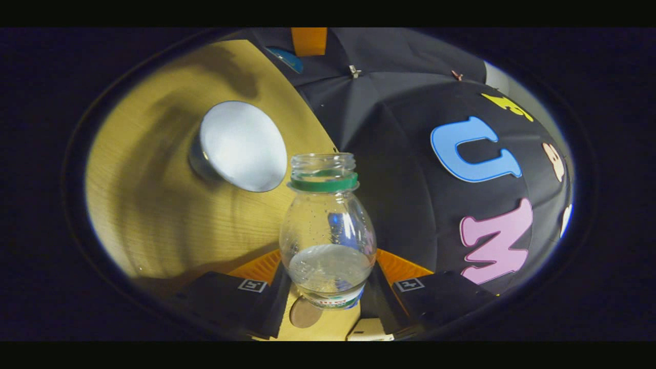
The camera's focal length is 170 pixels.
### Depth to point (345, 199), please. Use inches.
The camera is separated from point (345, 199) by 3.7 inches.

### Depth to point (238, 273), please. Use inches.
The camera is separated from point (238, 273) by 3.3 inches.

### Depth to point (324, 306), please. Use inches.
The camera is separated from point (324, 306) by 4.4 inches.

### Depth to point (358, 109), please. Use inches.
The camera is separated from point (358, 109) by 20.3 inches.

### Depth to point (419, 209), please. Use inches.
The camera is separated from point (419, 209) by 17.6 inches.

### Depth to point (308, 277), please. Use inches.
The camera is separated from point (308, 277) by 3.7 inches.

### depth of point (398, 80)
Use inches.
The range from the camera to point (398, 80) is 16.2 inches.

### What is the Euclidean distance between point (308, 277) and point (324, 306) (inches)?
Straight-line distance, point (308, 277) to point (324, 306): 2.3 inches.

